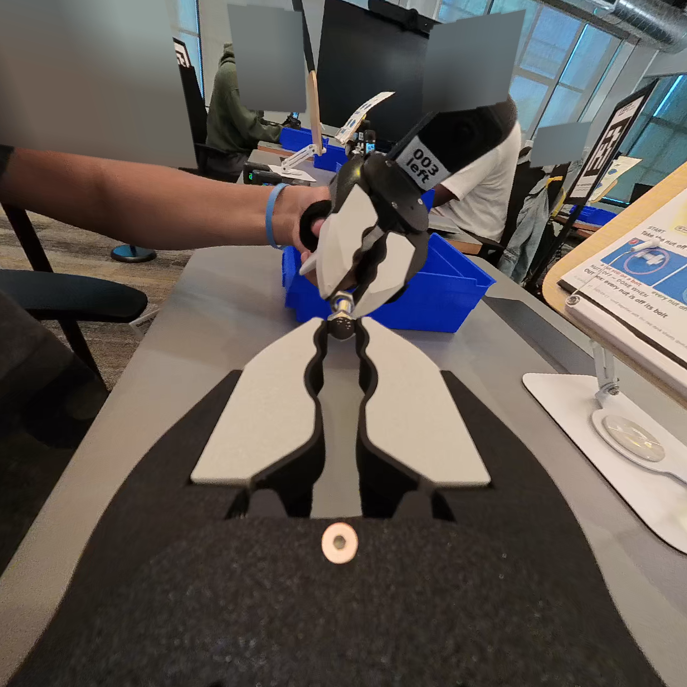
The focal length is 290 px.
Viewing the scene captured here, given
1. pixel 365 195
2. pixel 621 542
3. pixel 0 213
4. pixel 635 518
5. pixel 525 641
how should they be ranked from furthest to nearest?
pixel 0 213 → pixel 635 518 → pixel 621 542 → pixel 365 195 → pixel 525 641

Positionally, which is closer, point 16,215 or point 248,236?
point 248,236

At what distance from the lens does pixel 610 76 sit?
4.357 meters

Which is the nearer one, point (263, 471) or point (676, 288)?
point (263, 471)

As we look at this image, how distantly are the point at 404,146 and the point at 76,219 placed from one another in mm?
359

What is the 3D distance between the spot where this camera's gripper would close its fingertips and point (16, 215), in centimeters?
67.5

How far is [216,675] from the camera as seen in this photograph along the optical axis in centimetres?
3.7

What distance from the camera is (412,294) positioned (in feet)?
1.330

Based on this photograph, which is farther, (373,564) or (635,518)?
(635,518)

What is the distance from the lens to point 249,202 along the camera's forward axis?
295 mm

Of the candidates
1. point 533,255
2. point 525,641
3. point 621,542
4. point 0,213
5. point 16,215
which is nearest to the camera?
point 525,641

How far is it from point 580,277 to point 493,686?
0.415 metres

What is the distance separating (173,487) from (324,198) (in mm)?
242

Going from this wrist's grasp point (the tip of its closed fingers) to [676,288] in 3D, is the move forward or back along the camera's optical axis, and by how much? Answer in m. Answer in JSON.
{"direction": "forward", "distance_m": 0.126}

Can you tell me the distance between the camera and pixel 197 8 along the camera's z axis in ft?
11.355

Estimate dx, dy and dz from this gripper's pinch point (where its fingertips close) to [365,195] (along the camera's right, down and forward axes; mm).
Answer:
(16, -96, 62)

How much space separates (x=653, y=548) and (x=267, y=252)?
25.76 inches

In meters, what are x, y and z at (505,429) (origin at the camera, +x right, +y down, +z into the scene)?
(0.042, 0.022, 0.075)

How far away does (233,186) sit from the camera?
300 mm

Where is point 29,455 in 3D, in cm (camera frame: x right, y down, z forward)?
(-27.2, 9.7, 25.0)

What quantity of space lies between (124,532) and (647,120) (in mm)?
7472

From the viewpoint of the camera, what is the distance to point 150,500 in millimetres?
59

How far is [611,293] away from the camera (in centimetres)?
30.6

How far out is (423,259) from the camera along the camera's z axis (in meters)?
0.229

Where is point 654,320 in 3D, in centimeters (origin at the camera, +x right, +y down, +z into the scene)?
(29.1, -2.2, 27.0)

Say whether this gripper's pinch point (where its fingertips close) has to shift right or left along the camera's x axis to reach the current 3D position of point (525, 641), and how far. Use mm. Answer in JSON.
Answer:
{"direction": "right", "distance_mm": 25}

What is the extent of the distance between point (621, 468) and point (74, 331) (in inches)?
36.93
